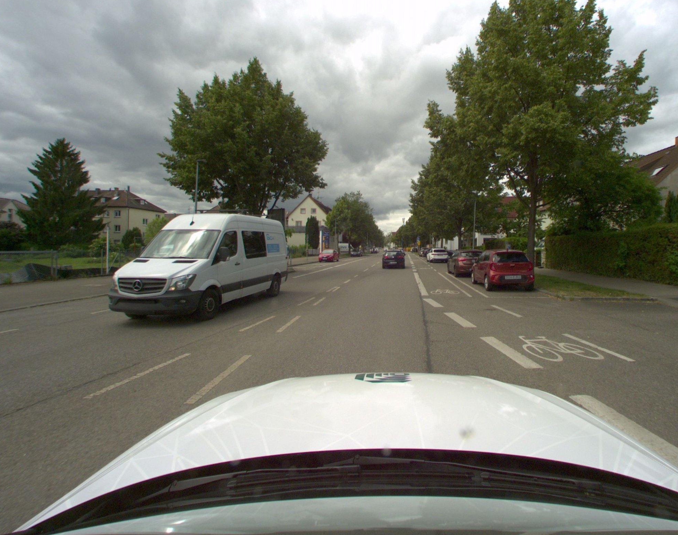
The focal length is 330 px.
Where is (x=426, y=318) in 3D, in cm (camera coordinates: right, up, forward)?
(195, -110, 717)

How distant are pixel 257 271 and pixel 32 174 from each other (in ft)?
233

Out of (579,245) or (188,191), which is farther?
(188,191)

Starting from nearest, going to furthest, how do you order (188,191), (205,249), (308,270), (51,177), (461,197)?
(205,249) → (188,191) → (308,270) → (461,197) → (51,177)

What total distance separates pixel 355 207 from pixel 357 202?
238 centimetres

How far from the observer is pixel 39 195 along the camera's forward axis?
59183 millimetres

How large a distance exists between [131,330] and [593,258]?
1811 cm

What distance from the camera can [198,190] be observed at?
19711 millimetres

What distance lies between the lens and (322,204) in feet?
239

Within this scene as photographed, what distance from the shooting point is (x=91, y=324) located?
7987 mm

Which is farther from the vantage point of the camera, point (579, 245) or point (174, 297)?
point (579, 245)

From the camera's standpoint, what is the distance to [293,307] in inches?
369

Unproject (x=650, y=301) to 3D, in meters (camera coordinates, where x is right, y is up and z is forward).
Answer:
(8.70, -0.94, 8.38)

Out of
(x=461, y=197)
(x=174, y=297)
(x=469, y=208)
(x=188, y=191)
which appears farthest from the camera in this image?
(x=469, y=208)

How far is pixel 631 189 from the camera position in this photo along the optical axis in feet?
47.0

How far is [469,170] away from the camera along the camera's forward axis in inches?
515

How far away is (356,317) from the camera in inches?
298

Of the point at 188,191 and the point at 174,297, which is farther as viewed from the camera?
the point at 188,191

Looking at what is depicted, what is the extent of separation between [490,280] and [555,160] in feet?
16.5

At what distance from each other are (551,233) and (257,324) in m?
19.2

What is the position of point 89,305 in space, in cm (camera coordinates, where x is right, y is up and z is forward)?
(-697, -102, 1047)

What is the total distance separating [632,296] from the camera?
8.80 metres

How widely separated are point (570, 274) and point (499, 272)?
761 centimetres
